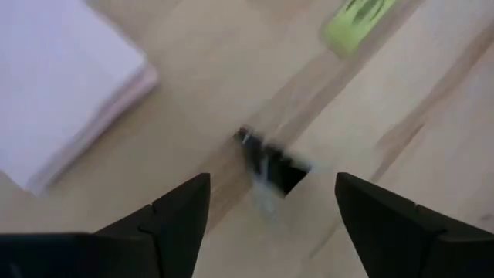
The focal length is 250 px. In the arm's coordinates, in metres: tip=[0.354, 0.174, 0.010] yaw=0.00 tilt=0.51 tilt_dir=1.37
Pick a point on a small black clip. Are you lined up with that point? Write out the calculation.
Small black clip: pixel (269, 167)
Spot straight below the gripper: (266, 181)
Error right in the image ~ 0.001 m
Error up in the image ~ 0.007 m
Image right, in the arm's axes = (cos(yaw), sin(yaw)) = (cos(0.00), sin(0.00)) = (1.000, 0.000)
Image up, in the arm's axes = (-sin(yaw), cos(yaw)) = (0.000, 1.000)
Move = error right * image right + error up * image up = 0.001 * (1.000, 0.000) + 0.007 * (0.000, 1.000) = (0.001, 0.007) m
Target = tip + move = (0.354, 0.174) + (0.001, 0.007) = (0.355, 0.181) m
Distance to move = sqrt(0.001**2 + 0.007**2) = 0.007 m
Lined up (within 0.02 m)? 0.007 < 0.02, so yes
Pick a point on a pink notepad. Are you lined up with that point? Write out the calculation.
Pink notepad: pixel (62, 85)
Spot straight below the gripper: (266, 181)
Error right in the image ~ -0.090 m
Error up in the image ~ 0.040 m
Image right, in the arm's axes = (cos(yaw), sin(yaw)) = (cos(0.00), sin(0.00)) = (1.000, 0.000)
Image up, in the arm's axes = (-sin(yaw), cos(yaw)) = (0.000, 1.000)
Move = error right * image right + error up * image up = -0.090 * (1.000, 0.000) + 0.040 * (0.000, 1.000) = (-0.090, 0.040) m
Target = tip + move = (0.354, 0.174) + (-0.090, 0.040) = (0.264, 0.214) m
Distance to move = sqrt((-0.090)**2 + 0.040**2) = 0.098 m
Lined up (within 0.02 m)? 0.098 >= 0.02, so no
